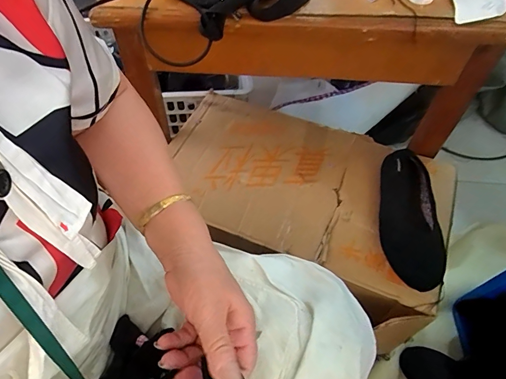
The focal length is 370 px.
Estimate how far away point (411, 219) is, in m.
0.576
